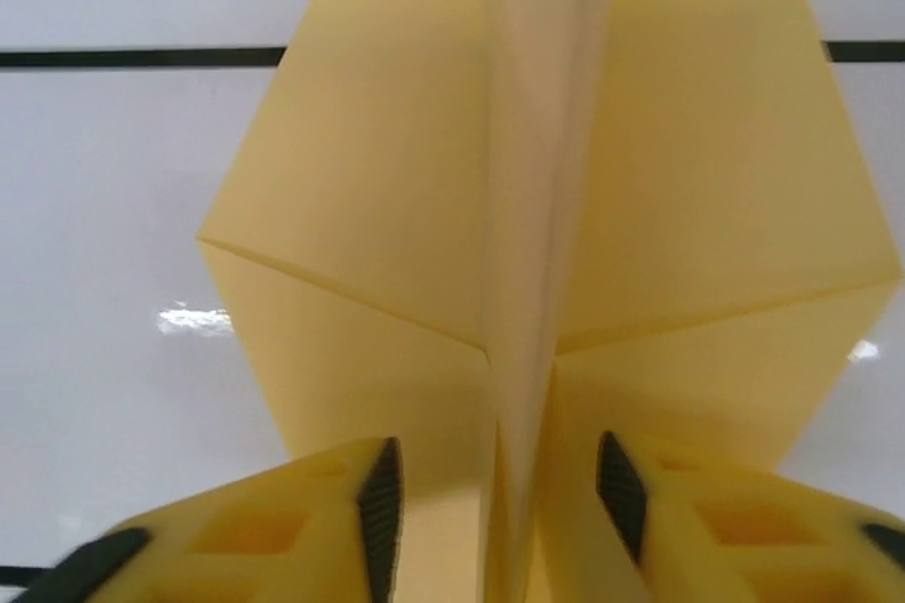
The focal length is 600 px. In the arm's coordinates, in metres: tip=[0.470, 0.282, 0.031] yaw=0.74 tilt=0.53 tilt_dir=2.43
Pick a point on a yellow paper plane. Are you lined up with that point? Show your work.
Yellow paper plane: pixel (549, 146)
Going straight down, the gripper lands at: (505, 444)
Error right in the image ≈ 0.009 m
Error up in the image ≈ 0.051 m
Image right, in the arm's axes = (cos(yaw), sin(yaw)) = (cos(0.74), sin(0.74)) = (0.738, 0.674)
Image up, in the arm's axes = (-sin(yaw), cos(yaw)) = (-0.674, 0.738)
Move = error right × image right + error up × image up = 0.009 × (0.738, 0.674) + 0.051 × (-0.674, 0.738) = (-0.028, 0.044) m
Target = tip + move = (0.470, 0.282) + (-0.028, 0.044) = (0.442, 0.326) m
Distance to move = √((-0.028)² + 0.044²) = 0.052 m
Lined up (within 0.02 m)? 0.052 ≥ 0.02, so no
